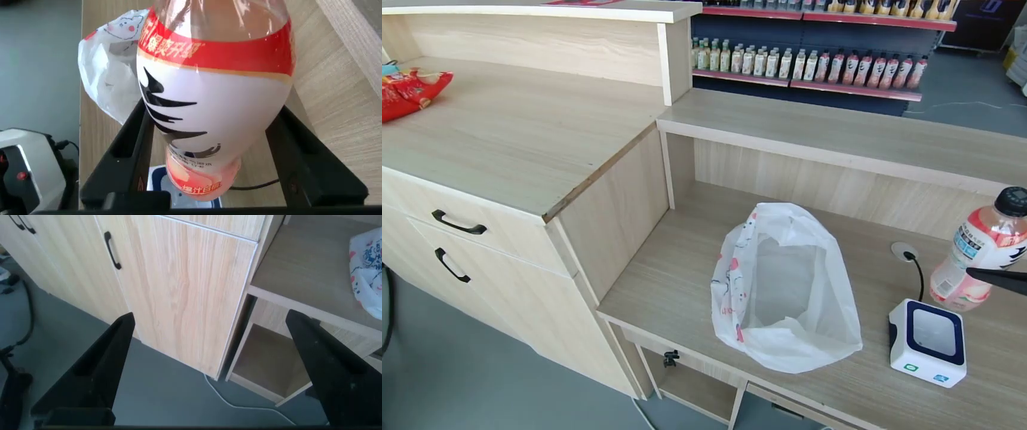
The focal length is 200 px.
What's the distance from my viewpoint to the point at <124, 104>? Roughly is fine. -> About 334 mm.
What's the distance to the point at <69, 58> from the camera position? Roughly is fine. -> About 1183 mm.
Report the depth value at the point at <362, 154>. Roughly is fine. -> About 368 mm.
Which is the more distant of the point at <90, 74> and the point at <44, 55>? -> The point at <44, 55>.
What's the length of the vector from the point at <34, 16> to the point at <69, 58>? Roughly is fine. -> About 405 mm.
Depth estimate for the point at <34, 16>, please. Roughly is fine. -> About 1259 mm.
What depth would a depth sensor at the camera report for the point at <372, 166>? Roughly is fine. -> About 355 mm.
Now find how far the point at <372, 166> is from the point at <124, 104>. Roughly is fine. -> About 455 mm.
